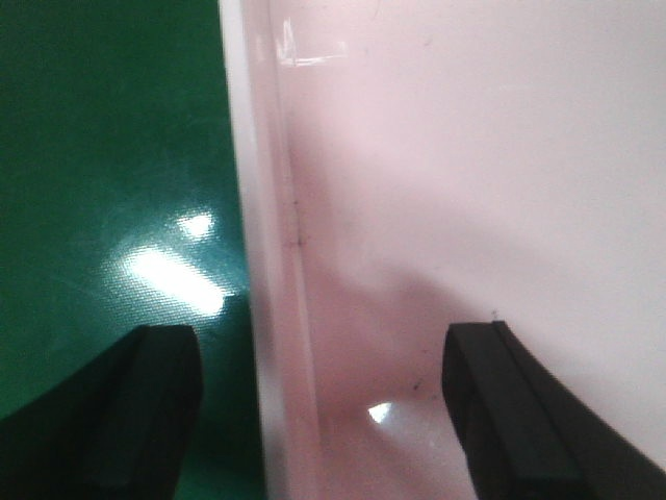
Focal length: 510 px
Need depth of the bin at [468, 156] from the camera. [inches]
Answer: 7.7 inches
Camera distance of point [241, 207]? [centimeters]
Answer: 19.3 centimeters
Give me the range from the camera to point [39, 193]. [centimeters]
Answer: 19.7 centimeters
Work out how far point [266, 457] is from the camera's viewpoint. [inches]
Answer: 6.6 inches
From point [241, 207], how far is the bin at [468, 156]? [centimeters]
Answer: 8.8 centimeters
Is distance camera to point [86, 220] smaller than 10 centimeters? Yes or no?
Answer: no
